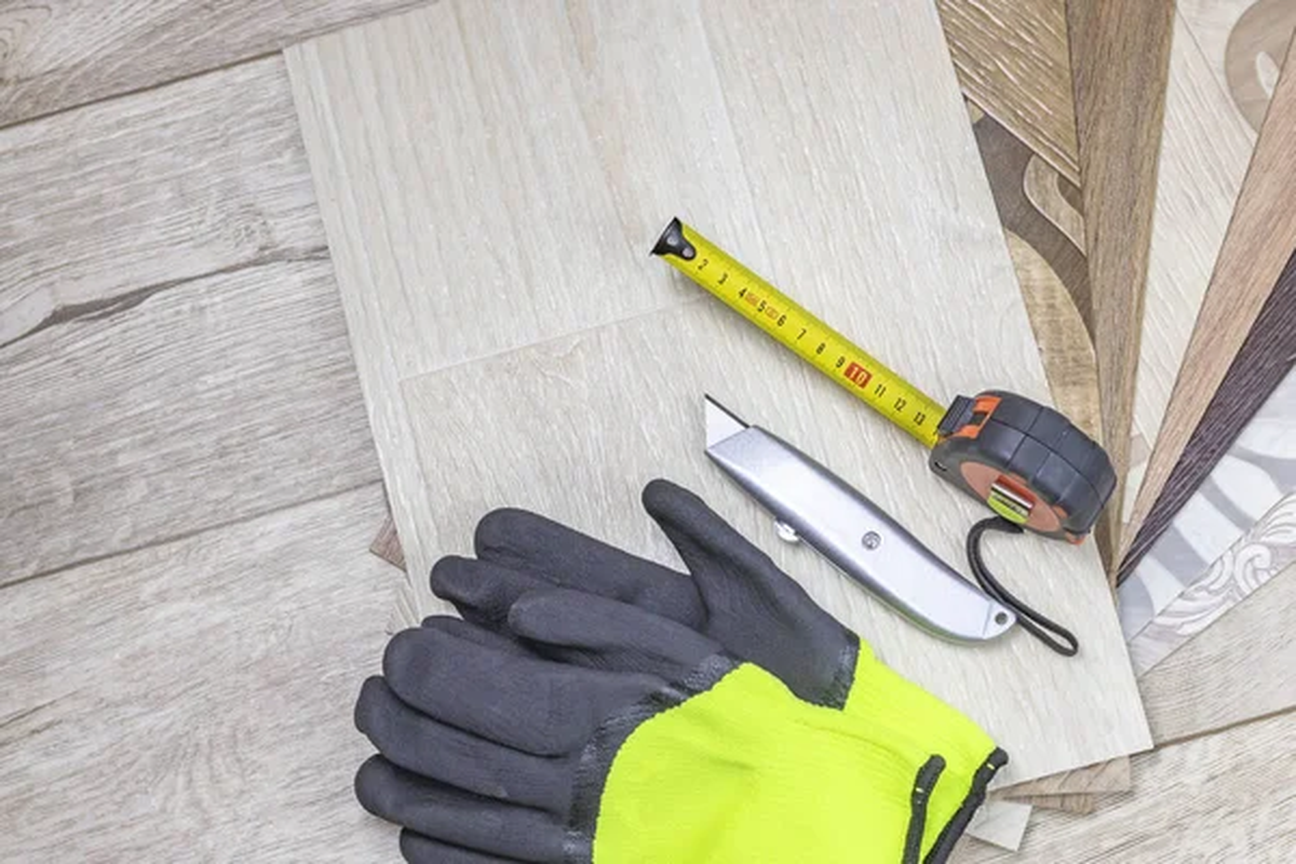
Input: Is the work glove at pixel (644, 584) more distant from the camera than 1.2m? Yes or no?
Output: No.
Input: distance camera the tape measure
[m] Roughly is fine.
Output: 0.85m.
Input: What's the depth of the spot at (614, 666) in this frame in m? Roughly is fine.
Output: 0.84m.
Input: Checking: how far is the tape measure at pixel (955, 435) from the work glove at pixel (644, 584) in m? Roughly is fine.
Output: 0.14m.
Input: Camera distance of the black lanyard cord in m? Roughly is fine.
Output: 0.87m.
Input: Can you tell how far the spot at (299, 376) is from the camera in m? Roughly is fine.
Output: 0.94m.
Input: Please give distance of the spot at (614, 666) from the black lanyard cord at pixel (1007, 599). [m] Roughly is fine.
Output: 0.17m.
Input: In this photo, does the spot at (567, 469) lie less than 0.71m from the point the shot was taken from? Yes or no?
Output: No.
